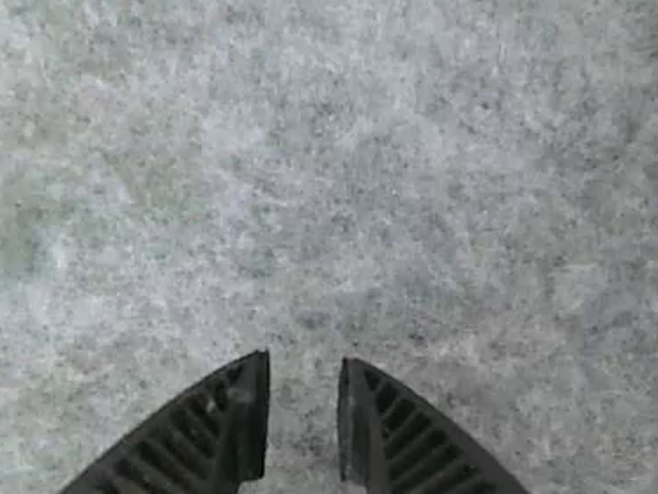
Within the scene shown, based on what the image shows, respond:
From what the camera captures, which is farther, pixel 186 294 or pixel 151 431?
pixel 186 294

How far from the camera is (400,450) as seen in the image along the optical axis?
111 millimetres

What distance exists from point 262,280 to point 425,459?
1.79 inches

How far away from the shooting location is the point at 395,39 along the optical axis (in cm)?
14.5

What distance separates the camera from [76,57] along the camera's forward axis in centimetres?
14.1

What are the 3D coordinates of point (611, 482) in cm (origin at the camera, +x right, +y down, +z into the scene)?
(5.0, 4.2, 14.0)

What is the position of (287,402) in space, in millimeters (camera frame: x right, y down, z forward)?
(-7, 27, 137)

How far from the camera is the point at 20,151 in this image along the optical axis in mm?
139

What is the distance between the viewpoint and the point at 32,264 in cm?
13.7

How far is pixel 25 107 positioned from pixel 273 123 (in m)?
0.04

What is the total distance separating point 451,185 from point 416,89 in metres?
0.02

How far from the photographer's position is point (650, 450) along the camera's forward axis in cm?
14.1

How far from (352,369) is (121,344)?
0.04 metres

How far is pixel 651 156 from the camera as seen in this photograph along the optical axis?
0.477 ft

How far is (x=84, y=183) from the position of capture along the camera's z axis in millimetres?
139

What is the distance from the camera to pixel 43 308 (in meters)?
0.14

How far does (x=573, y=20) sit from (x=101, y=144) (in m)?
0.09

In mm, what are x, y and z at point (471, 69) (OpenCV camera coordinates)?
(26, -32, 145)

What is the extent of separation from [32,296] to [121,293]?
0.01 meters

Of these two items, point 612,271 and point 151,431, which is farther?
point 612,271

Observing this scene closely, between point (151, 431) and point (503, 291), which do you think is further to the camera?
point (503, 291)
